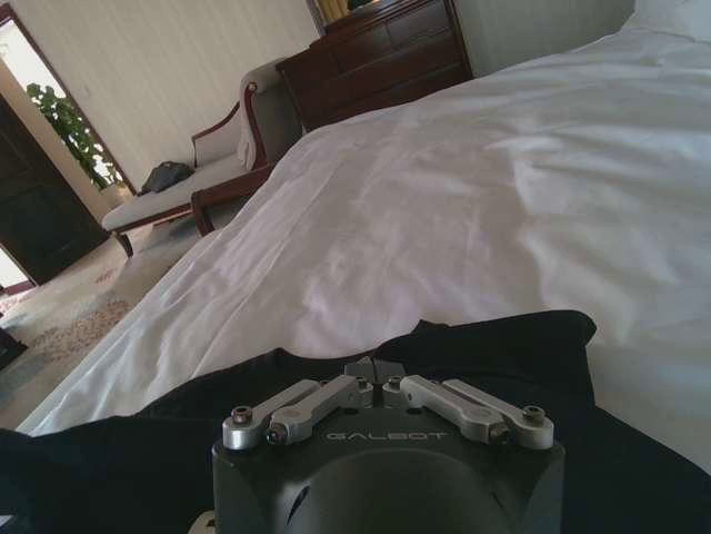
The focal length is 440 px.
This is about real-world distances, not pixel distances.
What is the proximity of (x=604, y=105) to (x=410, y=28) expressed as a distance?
2191 millimetres

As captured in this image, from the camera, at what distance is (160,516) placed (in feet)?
1.026

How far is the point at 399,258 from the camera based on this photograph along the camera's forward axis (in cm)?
56.4

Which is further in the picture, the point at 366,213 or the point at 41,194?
the point at 41,194

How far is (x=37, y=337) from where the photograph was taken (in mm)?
2937

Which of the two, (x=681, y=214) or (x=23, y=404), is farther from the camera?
(x=23, y=404)

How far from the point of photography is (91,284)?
3482mm

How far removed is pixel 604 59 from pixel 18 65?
4.735m

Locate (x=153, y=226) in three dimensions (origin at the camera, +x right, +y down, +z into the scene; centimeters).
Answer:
(-197.4, -44.7, 437.4)

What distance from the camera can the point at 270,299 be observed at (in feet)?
1.979

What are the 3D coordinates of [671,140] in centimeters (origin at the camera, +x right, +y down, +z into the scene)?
(38.6, -15.6, 51.7)

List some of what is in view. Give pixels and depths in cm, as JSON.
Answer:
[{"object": "black T-shirt", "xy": [467, 346], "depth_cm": 37.3}]

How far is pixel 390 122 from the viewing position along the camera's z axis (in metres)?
1.212

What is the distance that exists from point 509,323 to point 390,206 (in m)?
0.400

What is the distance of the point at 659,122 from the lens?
1.837 ft

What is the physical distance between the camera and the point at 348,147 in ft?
3.787

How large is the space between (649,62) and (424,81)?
203.0cm
